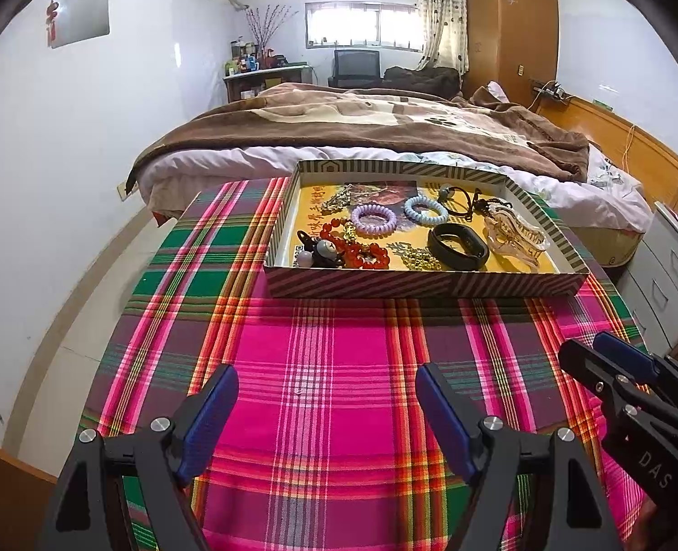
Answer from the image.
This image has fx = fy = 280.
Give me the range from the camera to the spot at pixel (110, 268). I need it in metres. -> 1.057 metres
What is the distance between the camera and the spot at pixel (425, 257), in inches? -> 10.4 inches
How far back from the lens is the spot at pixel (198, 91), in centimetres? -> 160.0 centimetres
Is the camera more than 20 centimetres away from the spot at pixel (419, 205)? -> yes
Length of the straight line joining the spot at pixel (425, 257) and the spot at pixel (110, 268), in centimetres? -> 146.0 centimetres
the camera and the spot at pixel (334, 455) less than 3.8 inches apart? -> no
